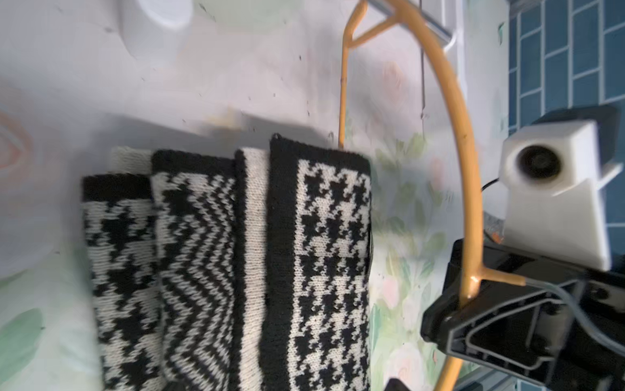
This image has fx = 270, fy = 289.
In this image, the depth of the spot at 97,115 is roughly 16 centimetres.
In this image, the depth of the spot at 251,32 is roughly 24 centimetres.
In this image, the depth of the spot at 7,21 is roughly 14 centimetres.
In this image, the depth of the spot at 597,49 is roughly 63 centimetres.
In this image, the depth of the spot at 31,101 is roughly 14 centimetres.
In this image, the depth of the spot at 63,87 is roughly 15 centimetres.
